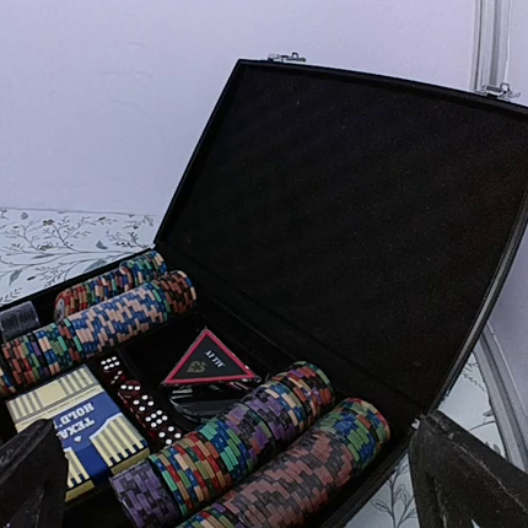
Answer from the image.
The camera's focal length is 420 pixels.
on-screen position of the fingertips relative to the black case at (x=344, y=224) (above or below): below
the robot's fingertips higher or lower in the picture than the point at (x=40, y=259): lower
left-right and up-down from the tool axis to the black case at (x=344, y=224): 7.7 centimeters right; 2.9 centimeters down
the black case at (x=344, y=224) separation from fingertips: 21.3 centimeters
